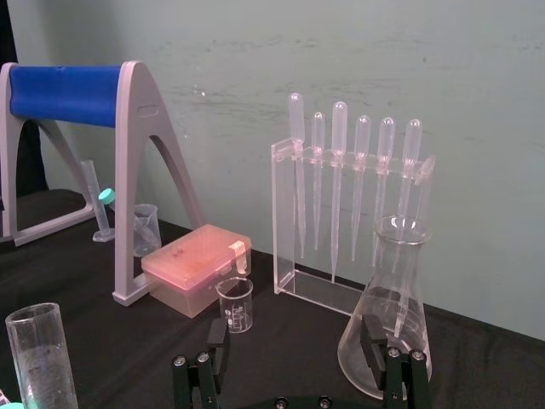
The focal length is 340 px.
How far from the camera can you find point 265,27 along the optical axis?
2.171 feet

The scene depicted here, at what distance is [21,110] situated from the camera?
0.486 meters

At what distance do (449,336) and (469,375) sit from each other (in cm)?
4.7

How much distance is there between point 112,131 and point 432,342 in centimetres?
107.3

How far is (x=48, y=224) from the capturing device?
0.585 meters

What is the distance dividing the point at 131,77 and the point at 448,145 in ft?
1.600

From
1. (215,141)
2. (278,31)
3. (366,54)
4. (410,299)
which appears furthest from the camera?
(215,141)

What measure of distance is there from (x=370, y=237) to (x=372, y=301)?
0.396 m

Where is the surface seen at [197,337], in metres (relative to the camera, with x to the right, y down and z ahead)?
(-0.086, 0.139, 0.363)

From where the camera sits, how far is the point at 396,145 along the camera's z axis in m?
0.609

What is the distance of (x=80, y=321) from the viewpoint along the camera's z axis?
388mm

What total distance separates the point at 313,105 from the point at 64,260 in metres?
0.515

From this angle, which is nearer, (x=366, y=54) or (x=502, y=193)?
(x=502, y=193)

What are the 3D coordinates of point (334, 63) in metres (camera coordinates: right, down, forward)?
(0.107, -0.269, 0.614)

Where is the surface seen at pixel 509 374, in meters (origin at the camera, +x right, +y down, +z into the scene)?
(0.219, 0.154, 0.311)

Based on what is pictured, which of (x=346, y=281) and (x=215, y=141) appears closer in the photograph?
(x=346, y=281)

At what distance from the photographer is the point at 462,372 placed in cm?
31.4

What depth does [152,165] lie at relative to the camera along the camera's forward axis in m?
1.031

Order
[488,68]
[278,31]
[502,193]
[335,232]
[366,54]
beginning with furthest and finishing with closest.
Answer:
[278,31]
[366,54]
[502,193]
[488,68]
[335,232]

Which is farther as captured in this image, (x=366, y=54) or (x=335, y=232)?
(x=366, y=54)

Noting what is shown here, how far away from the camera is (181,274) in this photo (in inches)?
14.86

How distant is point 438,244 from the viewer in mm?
626

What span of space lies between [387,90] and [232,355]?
49.2 centimetres
